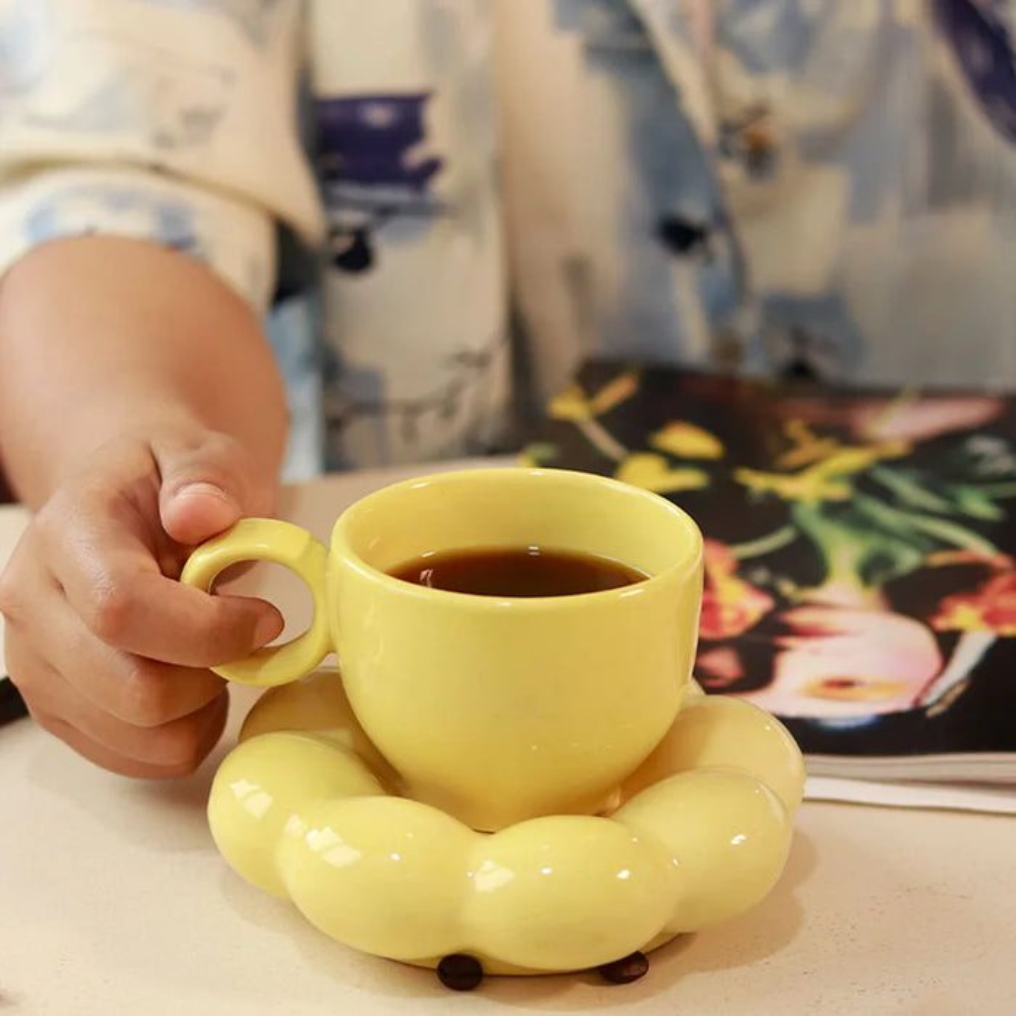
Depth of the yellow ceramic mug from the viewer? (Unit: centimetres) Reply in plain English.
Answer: 45.7 cm.
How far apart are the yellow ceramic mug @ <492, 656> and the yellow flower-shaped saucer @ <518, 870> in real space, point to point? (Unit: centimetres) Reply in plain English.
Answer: Around 4.9 cm.
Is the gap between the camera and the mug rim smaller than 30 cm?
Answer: nope
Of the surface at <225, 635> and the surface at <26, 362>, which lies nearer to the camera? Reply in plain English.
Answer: It looks like the surface at <225, 635> is nearer.
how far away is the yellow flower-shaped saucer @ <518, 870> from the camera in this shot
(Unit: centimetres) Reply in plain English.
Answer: Approximately 44.9 cm.
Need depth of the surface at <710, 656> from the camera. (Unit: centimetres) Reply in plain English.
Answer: Close to 60.2 cm.
